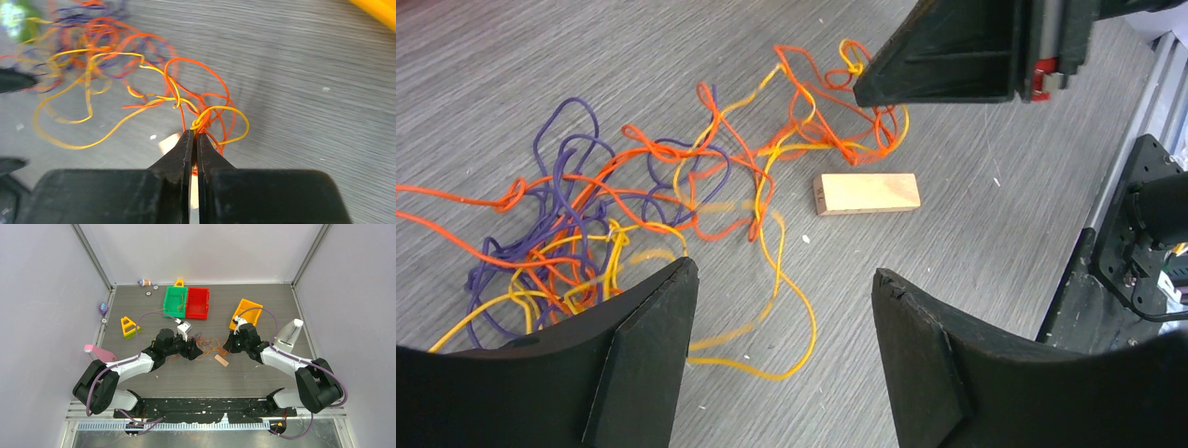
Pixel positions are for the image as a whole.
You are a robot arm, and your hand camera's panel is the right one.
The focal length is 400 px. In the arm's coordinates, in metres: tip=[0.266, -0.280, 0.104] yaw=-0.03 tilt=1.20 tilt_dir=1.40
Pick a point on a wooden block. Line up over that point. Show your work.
Wooden block: pixel (866, 193)
Going straight down, the gripper lands at: (730, 301)
Offset right in the image ~ 0.085 m
Offset up in the image ~ 0.073 m
Image right, in the arm's axes = (cos(yaw), sin(yaw)) = (cos(-0.03), sin(-0.03)) = (1.000, -0.030)
Image up, in the arm's axes = (-sin(yaw), cos(yaw)) = (0.030, 1.000)
Move = offset right * image right + offset up * image up = 0.085 * (1.000, -0.030) + 0.073 * (0.030, 1.000) = (0.087, 0.070) m
Goal = tip + move = (0.266, -0.280) + (0.087, 0.070) = (0.353, -0.210) m
Distance to move = sqrt(0.087**2 + 0.070**2) = 0.112 m
Already lined up (within 0.02 m)? 0.112 >= 0.02, so no
